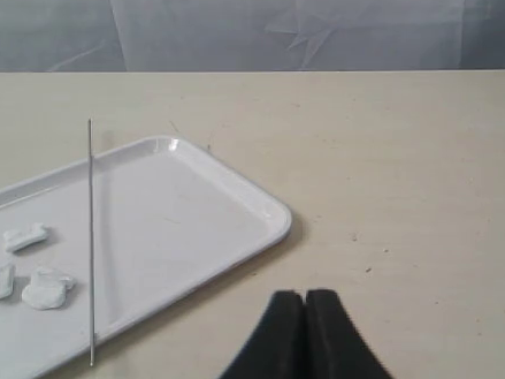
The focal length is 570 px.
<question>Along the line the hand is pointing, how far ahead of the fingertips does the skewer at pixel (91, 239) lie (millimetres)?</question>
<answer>271 millimetres or so.</answer>
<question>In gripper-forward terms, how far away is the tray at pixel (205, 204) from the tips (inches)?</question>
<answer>Estimated 12.3 inches.</answer>
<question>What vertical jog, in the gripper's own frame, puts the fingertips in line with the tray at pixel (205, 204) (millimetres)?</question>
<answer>You'd move 102 millimetres down.</answer>
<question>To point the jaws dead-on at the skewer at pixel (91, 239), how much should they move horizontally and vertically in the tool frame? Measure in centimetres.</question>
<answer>Shift 15.3 centimetres left and 11.1 centimetres down.</answer>
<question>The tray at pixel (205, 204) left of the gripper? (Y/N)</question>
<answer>Y</answer>
